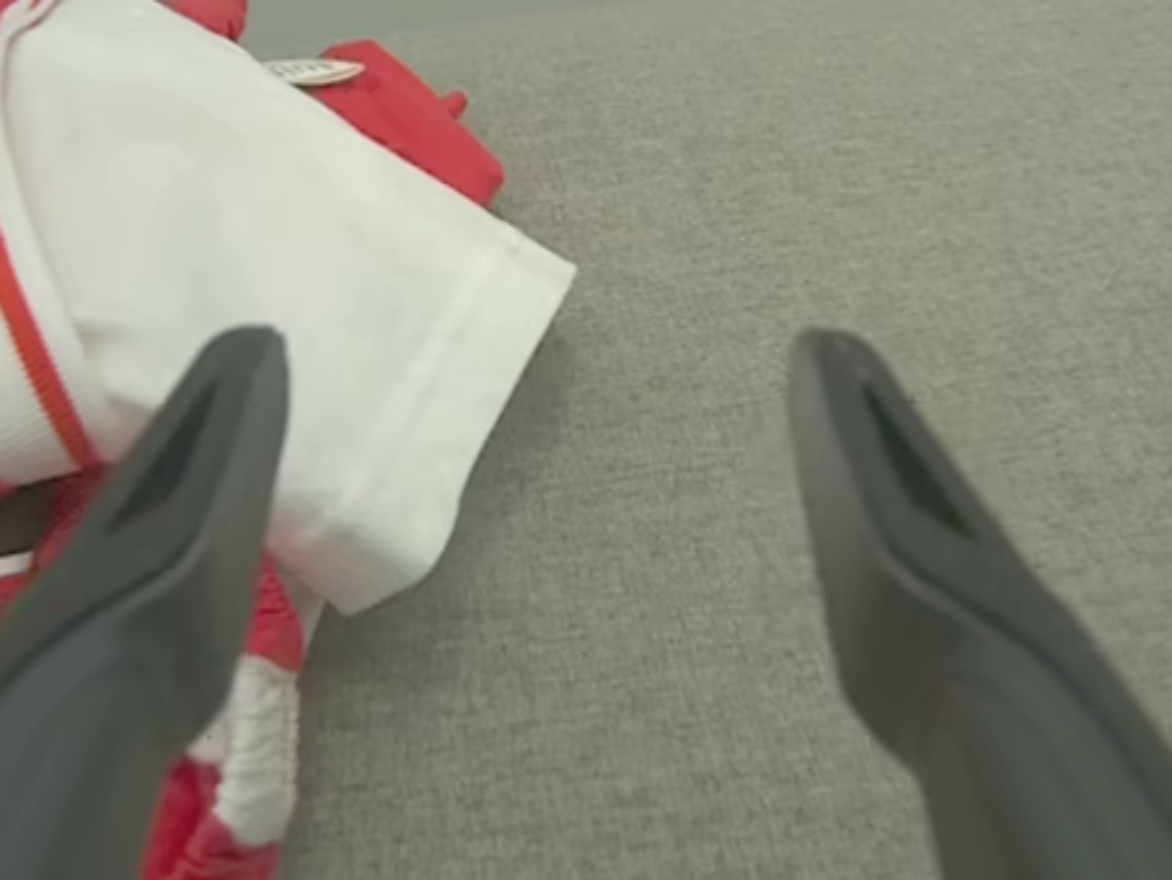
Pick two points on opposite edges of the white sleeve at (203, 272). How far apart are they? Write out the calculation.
Real size ≈ 8.7 cm
Edges: (8, 145), (478, 452)
Size in the image = √((478 − 8)² + (452 − 145)²) = 561 px
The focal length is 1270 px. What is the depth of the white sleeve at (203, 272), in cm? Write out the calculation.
Depth = focal length × real size ÷ size in the image = 1270 × 8.7 ÷ 561 = 19.7 cm
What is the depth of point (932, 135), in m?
0.31
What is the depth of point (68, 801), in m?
0.07
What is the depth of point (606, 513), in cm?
22.2
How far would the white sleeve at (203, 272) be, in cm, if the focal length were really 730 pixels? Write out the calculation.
Depth = focal length × real size ÷ size in the image = 730 × 8.7 ÷ 561 = 11.3 cm
